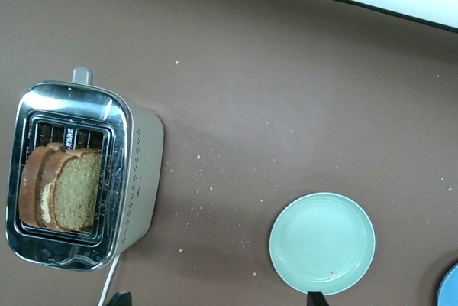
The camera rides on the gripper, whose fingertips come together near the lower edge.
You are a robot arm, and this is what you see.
forward end effector travel left to the toaster at (x=78, y=114) (meters) ... 0.22
jaw alignment to the toaster at (x=78, y=114) (meters) ... left: 0.20, then up: 0.13
delta to the slice at (x=71, y=173) (gripper frame) (meters) ... left: 0.20, then up: 0.06, then forward: 0.20
the plate at (x=322, y=242) distance (gripper tips) (meters) ... 0.44
